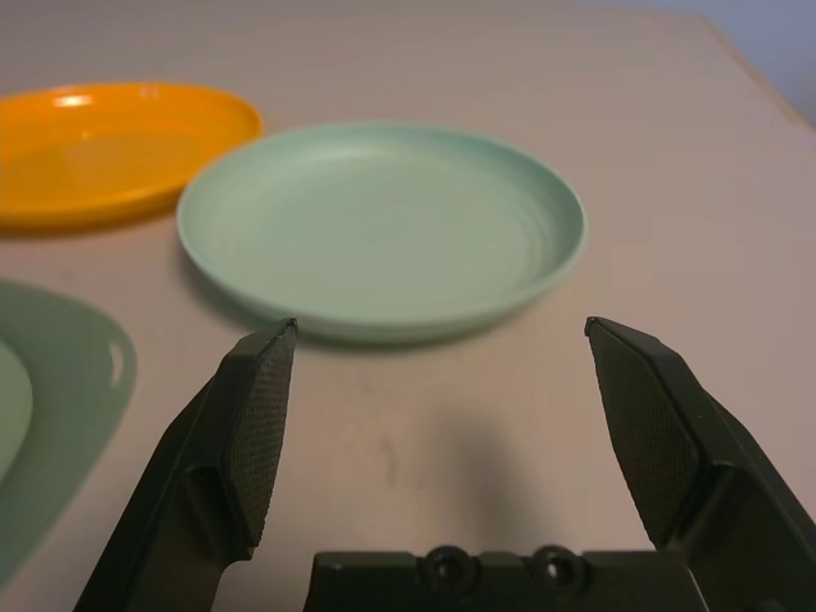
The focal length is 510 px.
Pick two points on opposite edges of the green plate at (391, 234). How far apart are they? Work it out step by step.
Real span ≈ 17.6 cm
Edges: (175, 223), (580, 244)
Span in the image = √((580 − 175)² + (244 − 223)²) = 406 px
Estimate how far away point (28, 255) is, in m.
0.235
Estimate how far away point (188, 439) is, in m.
0.083
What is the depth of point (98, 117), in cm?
34.4
